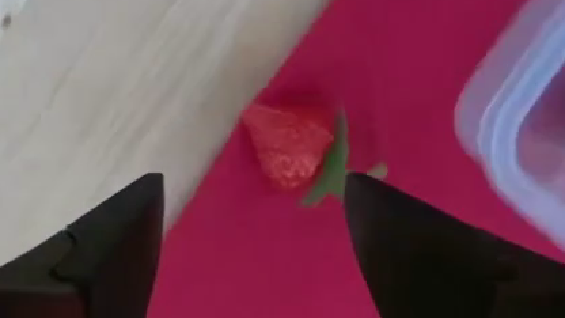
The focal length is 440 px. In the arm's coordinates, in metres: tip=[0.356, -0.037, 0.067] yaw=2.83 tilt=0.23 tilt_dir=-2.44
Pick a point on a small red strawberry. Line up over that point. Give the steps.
Small red strawberry: at (292, 147)
Spot straight below the gripper: (222, 141)
Gap right in the image ≈ 0.024 m
Gap up in the image ≈ 0.001 m
Image right, in the arm's axes = (cos(yaw), sin(yaw)) = (cos(2.83), sin(2.83)) = (-0.952, 0.307)
Image up, in the arm's axes = (-sin(yaw), cos(yaw)) = (-0.307, -0.952)
Move = gap right × image right + gap up × image up = 0.024 × (-0.952, 0.307) + 0.001 × (-0.307, -0.952) = (-0.023, 0.006) m
Goal = tip + move = (0.356, -0.037) + (-0.023, 0.006) = (0.333, -0.031) m
Distance to move = √((-0.023)² + 0.006²) = 0.024 m
Lined up to begin with (within 0.02 m)? 0.024 ≥ 0.02, so no
